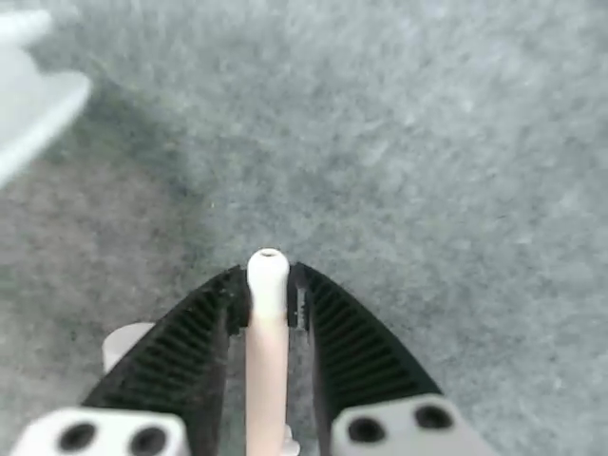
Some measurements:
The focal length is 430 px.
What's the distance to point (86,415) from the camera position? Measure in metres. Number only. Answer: 0.074
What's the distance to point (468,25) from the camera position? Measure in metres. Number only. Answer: 0.109
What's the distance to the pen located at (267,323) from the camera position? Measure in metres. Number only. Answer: 0.125
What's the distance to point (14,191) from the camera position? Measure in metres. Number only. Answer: 0.124
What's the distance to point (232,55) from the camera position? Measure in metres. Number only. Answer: 0.112
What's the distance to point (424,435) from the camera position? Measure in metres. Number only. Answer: 0.072
